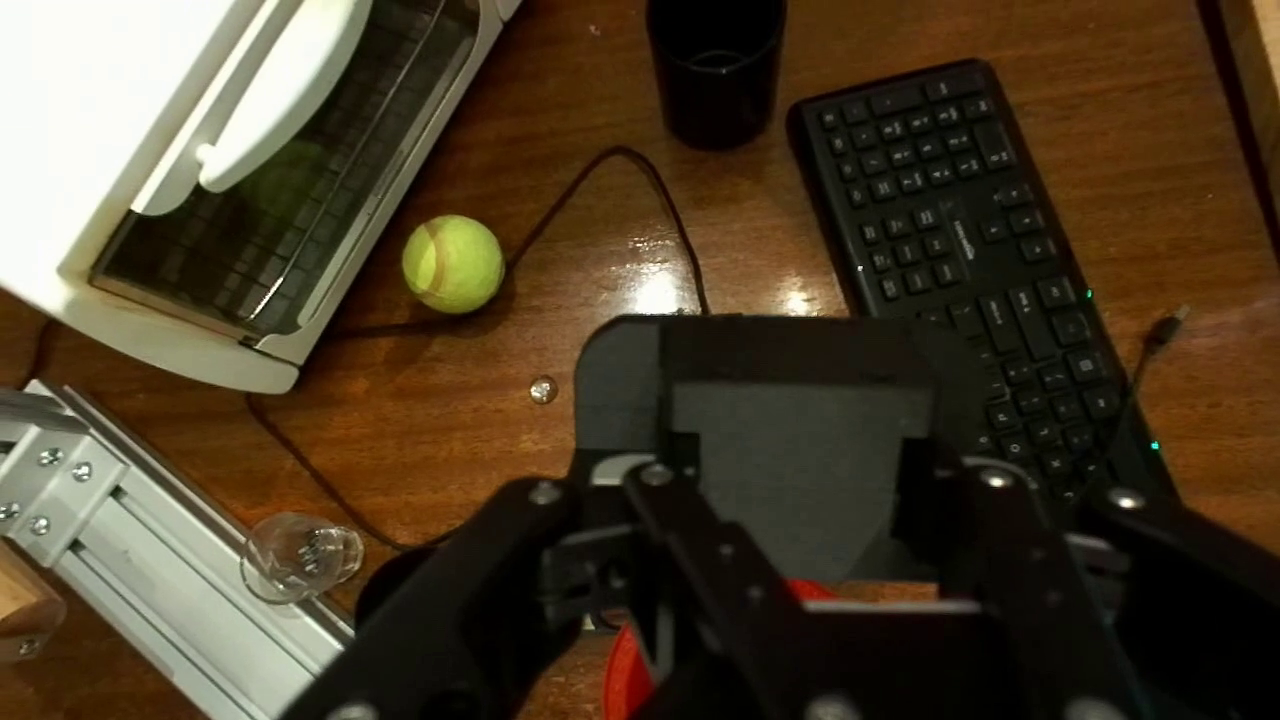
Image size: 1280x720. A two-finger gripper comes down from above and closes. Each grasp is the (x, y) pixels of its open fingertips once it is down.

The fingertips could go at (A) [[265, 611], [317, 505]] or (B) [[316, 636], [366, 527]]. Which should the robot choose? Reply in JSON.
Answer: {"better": "A", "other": "misses"}

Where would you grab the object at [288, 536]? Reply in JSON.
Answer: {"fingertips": [[294, 621], [295, 494]]}

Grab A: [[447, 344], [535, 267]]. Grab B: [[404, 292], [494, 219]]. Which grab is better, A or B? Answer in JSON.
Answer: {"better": "B", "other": "slips"}

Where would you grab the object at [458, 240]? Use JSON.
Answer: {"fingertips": [[414, 316], [503, 223]]}

